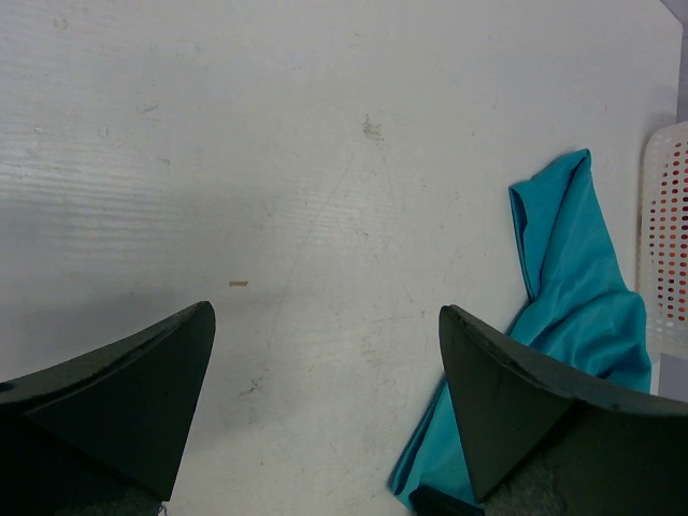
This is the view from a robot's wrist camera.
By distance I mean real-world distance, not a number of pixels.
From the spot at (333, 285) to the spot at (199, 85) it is 130mm.
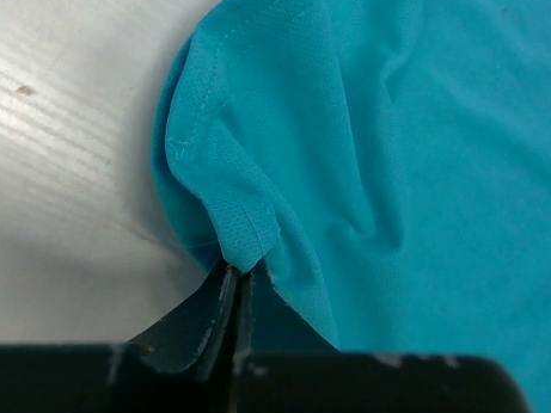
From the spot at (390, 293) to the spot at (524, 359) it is 152mm.
